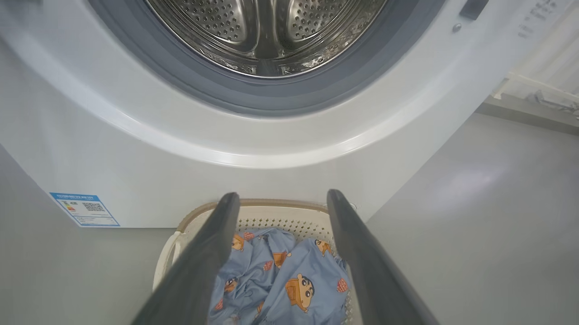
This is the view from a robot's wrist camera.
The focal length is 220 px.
Query: Compute the depth of the clothes at pixel (280, 271) in camera coordinates. Use millimetres.
Result: 350
Query: What distance separates the spot at pixel (265, 311) from the camera (millimetres)?
Result: 325
Query: Does the spot at pixel (117, 38) or the blue label at pixel (84, 209) sit farther from the camera?
Result: blue label at pixel (84, 209)
Query: How far is the spot at pixel (355, 152) from where the picture was taken (millimetres)?
Result: 320
Query: From this vantage point, how far off is the spot at pixel (410, 150) (millimetres)?
Result: 334
Query: What's the as-the-crow-flies distance from the spot at pixel (355, 152) to the spot at pixel (350, 100) (millimetres)?
Result: 81
